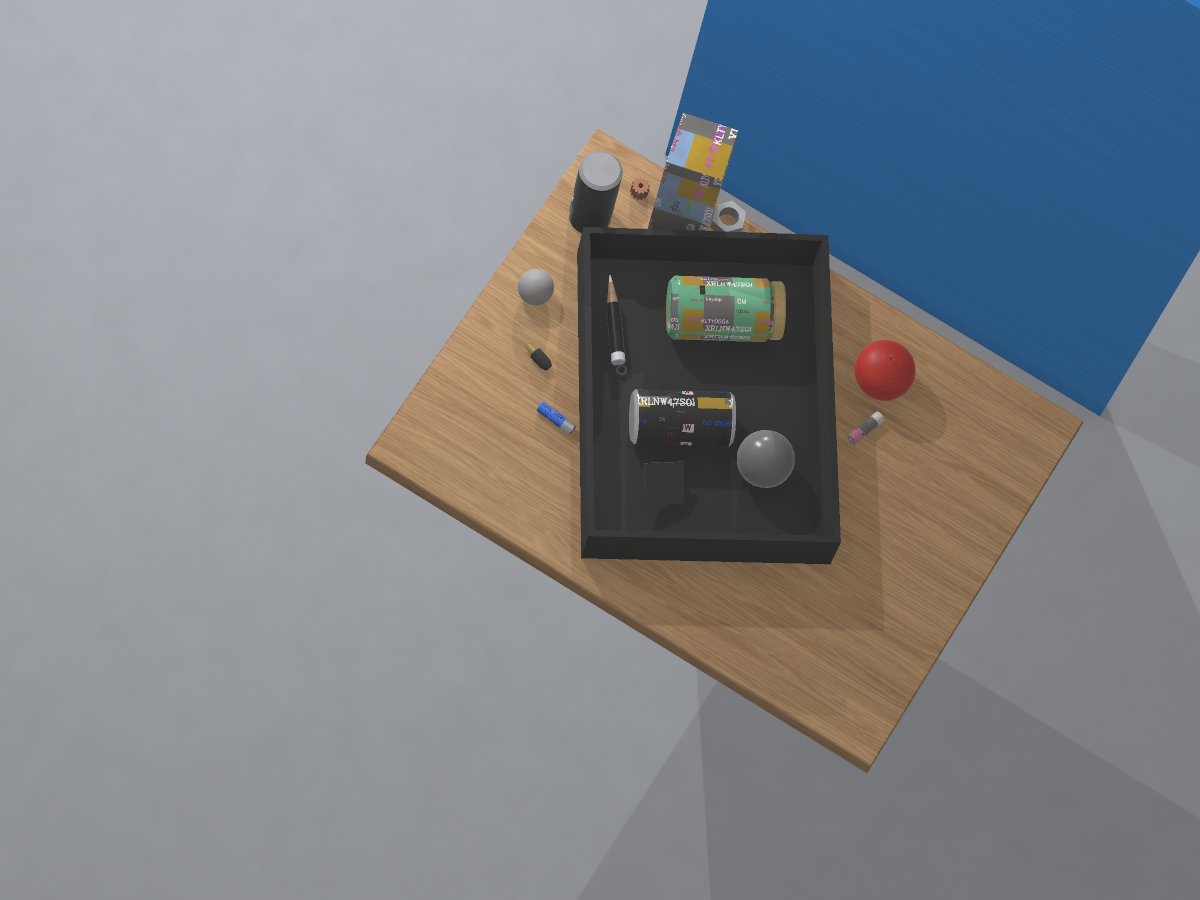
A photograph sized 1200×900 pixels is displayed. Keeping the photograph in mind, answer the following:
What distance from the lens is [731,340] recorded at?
461.0cm

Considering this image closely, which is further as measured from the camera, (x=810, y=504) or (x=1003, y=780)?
(x=1003, y=780)

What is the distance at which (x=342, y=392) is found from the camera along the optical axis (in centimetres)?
527.0

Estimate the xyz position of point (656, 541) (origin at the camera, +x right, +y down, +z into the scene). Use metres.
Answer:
(0.066, 0.108, 4.470)

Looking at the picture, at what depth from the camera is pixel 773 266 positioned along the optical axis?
15.379 feet

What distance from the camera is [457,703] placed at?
5119 millimetres

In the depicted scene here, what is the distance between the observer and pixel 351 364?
17.347ft

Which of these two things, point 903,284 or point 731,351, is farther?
point 903,284

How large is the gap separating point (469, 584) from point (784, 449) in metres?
0.790

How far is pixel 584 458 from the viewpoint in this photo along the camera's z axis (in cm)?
451.3

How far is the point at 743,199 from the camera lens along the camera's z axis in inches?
214.22

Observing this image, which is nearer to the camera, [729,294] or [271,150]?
[729,294]

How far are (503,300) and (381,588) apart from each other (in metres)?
0.675

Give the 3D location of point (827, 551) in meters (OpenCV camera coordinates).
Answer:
(0.270, 0.120, 4.510)

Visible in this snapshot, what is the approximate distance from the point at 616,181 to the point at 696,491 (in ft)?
1.261

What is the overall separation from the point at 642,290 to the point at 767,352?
0.171m

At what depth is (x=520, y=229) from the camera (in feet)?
17.695
